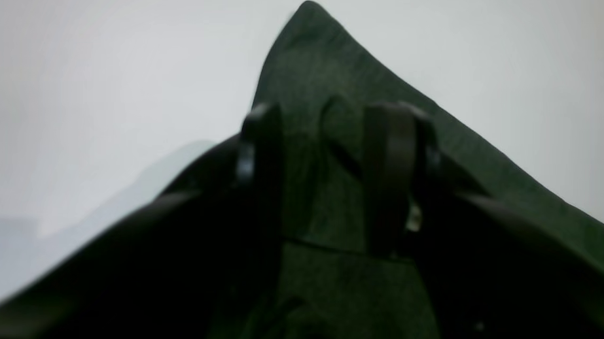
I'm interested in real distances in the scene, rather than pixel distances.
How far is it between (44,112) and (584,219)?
10.42 inches

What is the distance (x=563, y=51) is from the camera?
0.676 ft

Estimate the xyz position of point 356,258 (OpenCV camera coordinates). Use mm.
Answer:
(24, 39, 156)

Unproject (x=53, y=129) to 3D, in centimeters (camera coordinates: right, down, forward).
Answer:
(-9.0, -1.5, 13.7)

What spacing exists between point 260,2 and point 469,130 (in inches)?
4.80

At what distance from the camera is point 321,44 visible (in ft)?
0.53

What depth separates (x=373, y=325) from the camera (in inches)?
6.06

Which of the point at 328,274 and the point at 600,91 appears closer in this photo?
the point at 328,274

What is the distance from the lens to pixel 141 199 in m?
0.14

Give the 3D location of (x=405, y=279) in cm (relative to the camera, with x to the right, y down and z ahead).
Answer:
(4.7, 4.9, 15.9)

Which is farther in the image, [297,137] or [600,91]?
[600,91]

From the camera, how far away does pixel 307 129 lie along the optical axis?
150 mm

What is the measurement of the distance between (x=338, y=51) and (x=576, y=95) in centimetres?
16.0

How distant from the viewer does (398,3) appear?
180 millimetres

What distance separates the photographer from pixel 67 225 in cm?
13.5

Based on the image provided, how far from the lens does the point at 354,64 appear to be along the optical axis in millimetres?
165

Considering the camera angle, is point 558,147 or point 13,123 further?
point 558,147

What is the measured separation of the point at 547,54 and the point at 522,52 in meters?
0.02

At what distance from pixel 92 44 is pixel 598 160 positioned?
0.27 meters

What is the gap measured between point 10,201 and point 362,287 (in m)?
0.13

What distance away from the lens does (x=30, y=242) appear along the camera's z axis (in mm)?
132
